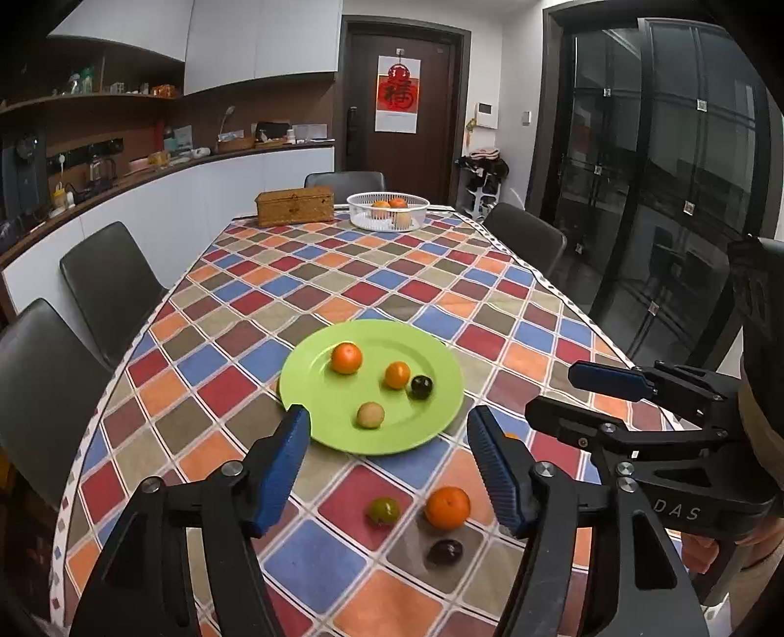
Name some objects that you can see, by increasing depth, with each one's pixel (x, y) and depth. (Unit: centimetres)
dark oval fruit: [446, 551], 19.3 cm
green round fruit: [385, 511], 22.2 cm
dark oval fruit: [421, 386], 33.8 cm
green plate: [332, 400], 33.9 cm
black chair: [534, 240], 72.8 cm
white plastic basket: [363, 215], 82.6 cm
brown woven box: [315, 204], 87.3 cm
black chair: [343, 185], 118.6 cm

